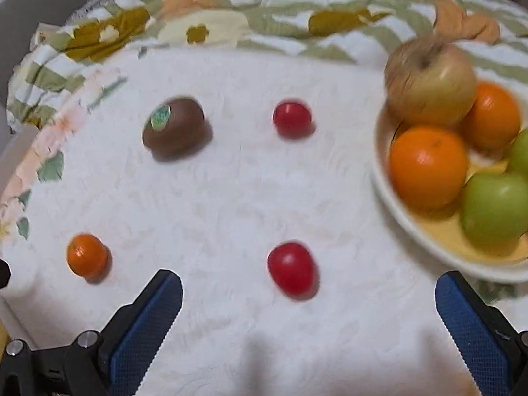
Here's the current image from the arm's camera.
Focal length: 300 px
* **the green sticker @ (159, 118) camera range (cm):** 24
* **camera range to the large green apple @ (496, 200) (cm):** 16
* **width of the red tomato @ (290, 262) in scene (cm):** 3
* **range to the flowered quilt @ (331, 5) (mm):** 738
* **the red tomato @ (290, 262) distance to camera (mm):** 179
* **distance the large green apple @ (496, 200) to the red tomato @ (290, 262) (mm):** 133
